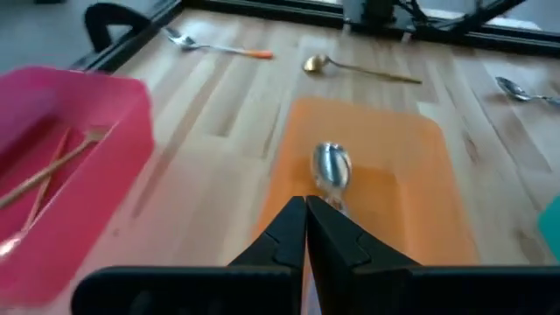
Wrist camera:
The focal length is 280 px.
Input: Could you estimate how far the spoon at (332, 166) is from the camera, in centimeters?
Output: I'd say 26.4 cm.
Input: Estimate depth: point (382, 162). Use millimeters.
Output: About 286 mm from the camera.
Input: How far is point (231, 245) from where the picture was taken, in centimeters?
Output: I'd say 22.7 cm.
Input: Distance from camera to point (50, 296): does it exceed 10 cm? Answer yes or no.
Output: yes
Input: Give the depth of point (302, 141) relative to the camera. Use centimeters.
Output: 28.6 cm from the camera.
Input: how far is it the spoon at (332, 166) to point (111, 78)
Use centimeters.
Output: Around 21.7 cm.
